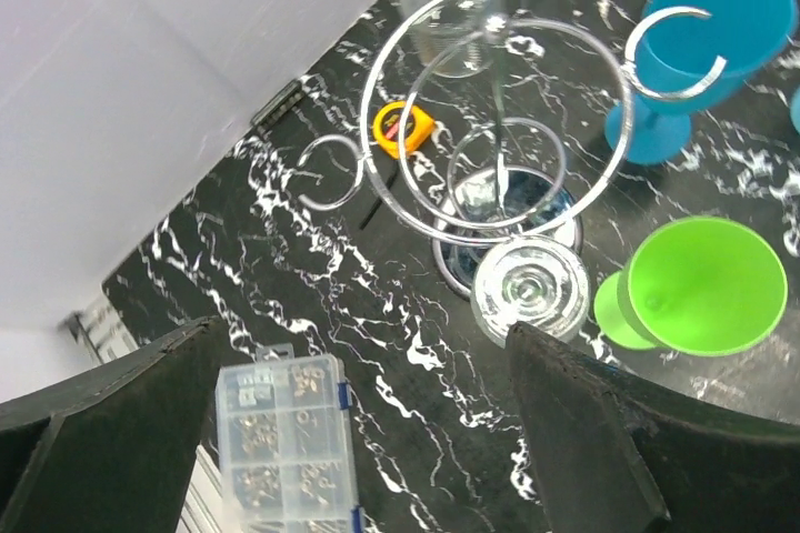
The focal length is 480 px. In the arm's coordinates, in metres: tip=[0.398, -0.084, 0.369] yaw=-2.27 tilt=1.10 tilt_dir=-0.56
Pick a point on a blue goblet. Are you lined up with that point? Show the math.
Blue goblet: pixel (746, 32)
Going straight down, the gripper lands at: (457, 358)
Error right in the image ≈ 0.219 m
Error up in the image ≈ 0.218 m
Image right, in the arm's axes = (cos(yaw), sin(yaw)) = (cos(-2.27), sin(-2.27)) = (-0.644, -0.765)
Image up, in the arm's axes = (-sin(yaw), cos(yaw)) = (0.765, -0.644)
Move = error right · image right + error up · image up = 0.219 · (-0.644, -0.765) + 0.218 · (0.765, -0.644) = (0.026, -0.308) m
Goal = tip + move = (0.398, -0.084) + (0.026, -0.308) = (0.424, -0.392) m
Length of the move = √(0.026² + (-0.308)²) = 0.309 m
Lined up (within 0.02 m)? 0.309 ≥ 0.02, so no
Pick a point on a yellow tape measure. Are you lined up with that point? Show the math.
Yellow tape measure: pixel (386, 127)
Going straight down, the gripper lands at: (457, 358)
Error right in the image ≈ -0.067 m
Error up in the image ≈ 0.248 m
Image right, in the arm's axes = (cos(yaw), sin(yaw)) = (cos(-2.27), sin(-2.27)) = (-0.644, -0.765)
Image up, in the arm's axes = (-sin(yaw), cos(yaw)) = (0.765, -0.644)
Move = error right · image right + error up · image up = -0.067 · (-0.644, -0.765) + 0.248 · (0.765, -0.644) = (0.233, -0.108) m
Goal = tip + move = (0.398, -0.084) + (0.233, -0.108) = (0.631, -0.192) m
Length of the move = √(0.233² + (-0.108)²) = 0.257 m
Lined up (within 0.02 m)? 0.257 ≥ 0.02, so no
